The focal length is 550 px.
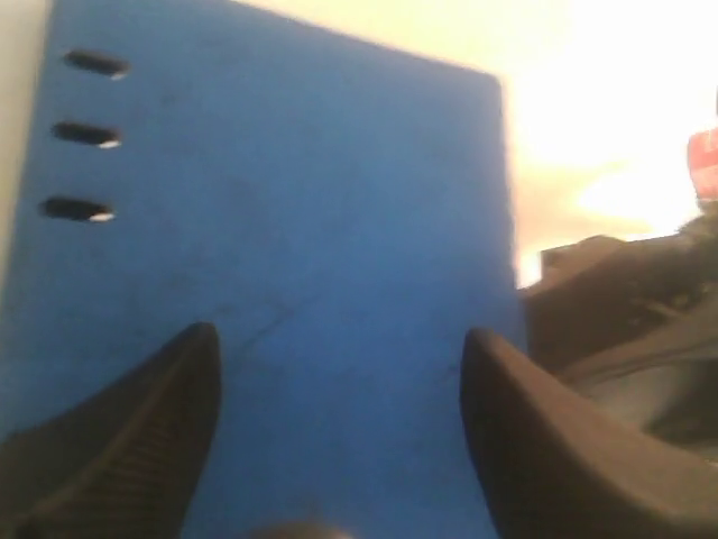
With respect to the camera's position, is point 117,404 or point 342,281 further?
point 342,281

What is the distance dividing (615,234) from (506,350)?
26.5 centimetres

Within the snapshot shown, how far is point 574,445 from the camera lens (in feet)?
0.23

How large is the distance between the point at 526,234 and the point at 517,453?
20.9cm

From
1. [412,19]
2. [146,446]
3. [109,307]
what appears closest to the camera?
[146,446]

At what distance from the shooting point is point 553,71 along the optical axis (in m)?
0.34

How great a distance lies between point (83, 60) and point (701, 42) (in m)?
0.53

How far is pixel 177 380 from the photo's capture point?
0.310 ft

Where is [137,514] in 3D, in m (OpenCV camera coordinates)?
(-0.028, 0.035, 0.072)

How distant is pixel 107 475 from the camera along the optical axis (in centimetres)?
6.6

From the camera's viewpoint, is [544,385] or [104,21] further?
[104,21]

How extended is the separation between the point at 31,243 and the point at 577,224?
26.8cm

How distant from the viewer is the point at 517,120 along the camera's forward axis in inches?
11.82

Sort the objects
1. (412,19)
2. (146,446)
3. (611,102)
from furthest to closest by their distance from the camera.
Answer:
(611,102) → (412,19) → (146,446)

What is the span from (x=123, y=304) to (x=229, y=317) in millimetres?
28

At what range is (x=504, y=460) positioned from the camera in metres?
0.09

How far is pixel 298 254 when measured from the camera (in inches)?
6.82

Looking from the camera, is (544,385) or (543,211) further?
(543,211)

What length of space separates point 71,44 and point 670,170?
1.264 feet

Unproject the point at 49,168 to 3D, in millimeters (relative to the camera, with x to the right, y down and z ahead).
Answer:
(-81, -20, 147)

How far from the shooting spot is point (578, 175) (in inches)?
12.80

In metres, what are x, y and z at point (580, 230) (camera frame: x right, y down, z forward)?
(0.125, -0.008, 0.311)

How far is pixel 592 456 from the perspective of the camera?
0.07m
